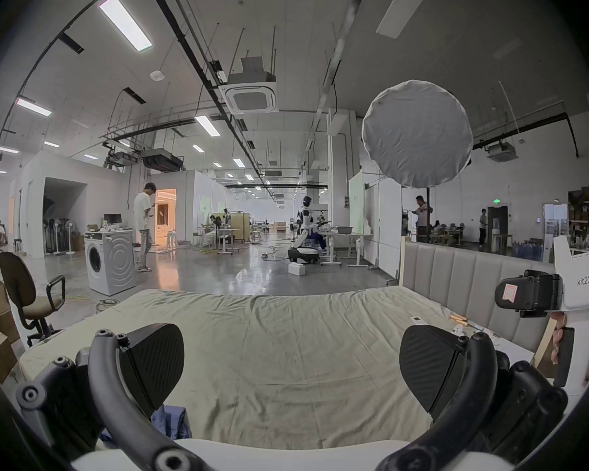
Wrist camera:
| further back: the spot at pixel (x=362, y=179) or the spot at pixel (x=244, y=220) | the spot at pixel (x=244, y=220) |
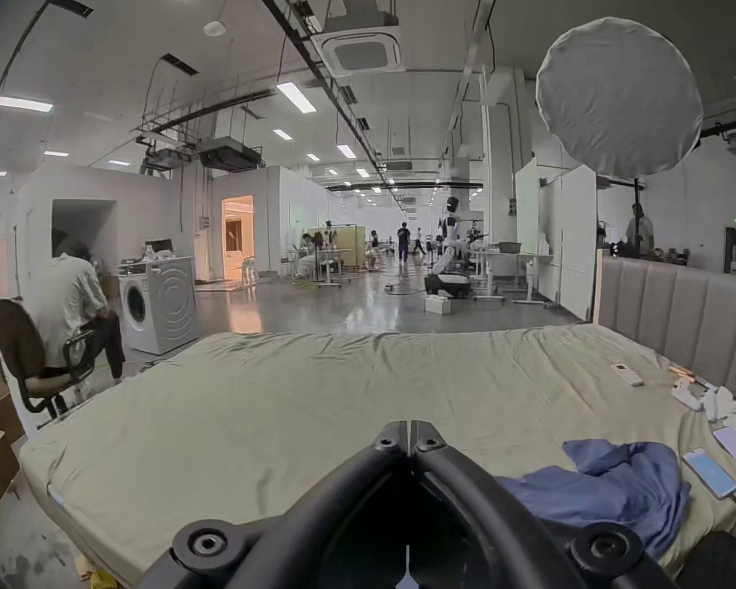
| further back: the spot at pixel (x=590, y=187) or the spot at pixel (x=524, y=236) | the spot at pixel (x=524, y=236) |
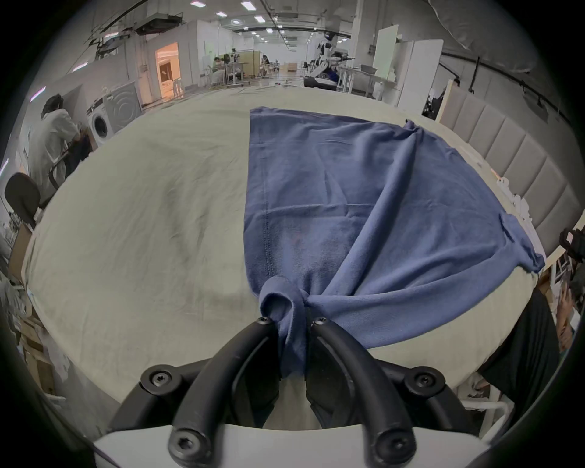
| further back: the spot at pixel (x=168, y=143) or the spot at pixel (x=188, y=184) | the spot at pixel (x=168, y=143) |
